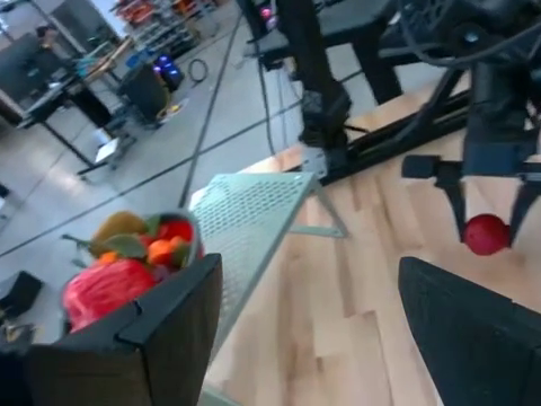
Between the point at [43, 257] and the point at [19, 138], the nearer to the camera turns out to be the point at [43, 257].
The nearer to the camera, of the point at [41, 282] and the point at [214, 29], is the point at [41, 282].
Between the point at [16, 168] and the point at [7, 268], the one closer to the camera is the point at [7, 268].
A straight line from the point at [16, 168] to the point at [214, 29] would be 3.68 m long.
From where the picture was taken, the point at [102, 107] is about 4.53 m away.
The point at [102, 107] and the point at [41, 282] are 2.32 m apart.
